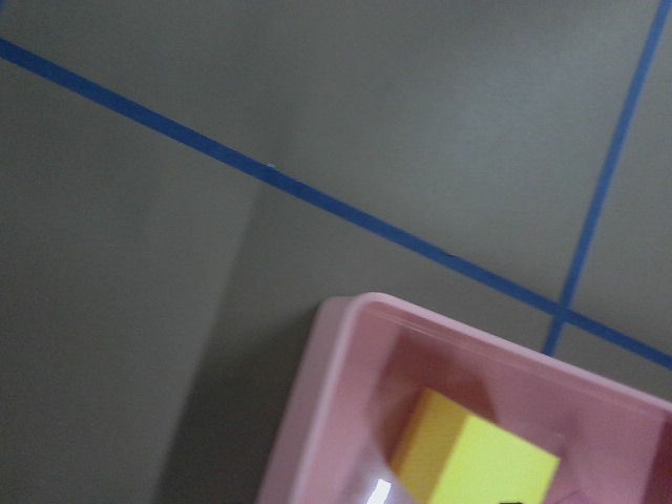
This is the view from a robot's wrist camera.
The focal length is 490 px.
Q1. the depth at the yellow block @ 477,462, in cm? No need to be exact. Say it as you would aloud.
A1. twenty-seven centimetres

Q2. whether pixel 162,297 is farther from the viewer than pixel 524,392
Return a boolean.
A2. false

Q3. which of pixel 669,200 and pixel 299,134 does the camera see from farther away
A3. pixel 669,200

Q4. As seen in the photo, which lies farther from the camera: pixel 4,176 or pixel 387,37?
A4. pixel 387,37

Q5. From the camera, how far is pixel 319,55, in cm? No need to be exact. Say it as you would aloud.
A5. thirty-one centimetres

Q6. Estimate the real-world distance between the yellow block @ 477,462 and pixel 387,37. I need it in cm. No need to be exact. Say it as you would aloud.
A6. twenty-seven centimetres

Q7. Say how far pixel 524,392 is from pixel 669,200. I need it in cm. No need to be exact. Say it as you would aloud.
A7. nineteen centimetres

